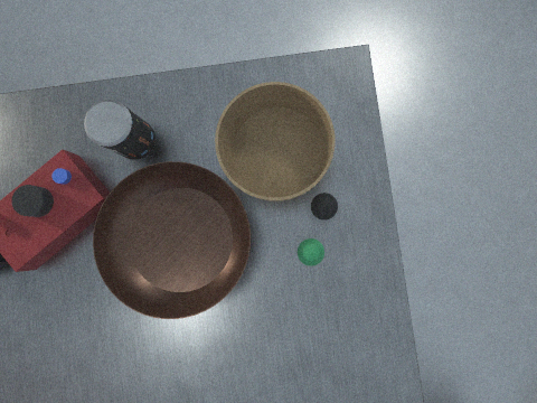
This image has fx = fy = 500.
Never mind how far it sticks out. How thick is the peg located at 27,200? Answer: approx. 45mm
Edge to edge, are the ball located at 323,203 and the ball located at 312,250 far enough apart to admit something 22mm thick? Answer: yes
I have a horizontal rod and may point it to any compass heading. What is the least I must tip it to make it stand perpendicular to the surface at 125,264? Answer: approx. 51 degrees
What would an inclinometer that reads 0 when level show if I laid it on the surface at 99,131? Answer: approx. 0 degrees
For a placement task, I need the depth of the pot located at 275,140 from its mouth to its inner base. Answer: approx. 85mm
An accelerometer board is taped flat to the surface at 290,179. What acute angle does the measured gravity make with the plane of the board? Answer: approx. 90 degrees
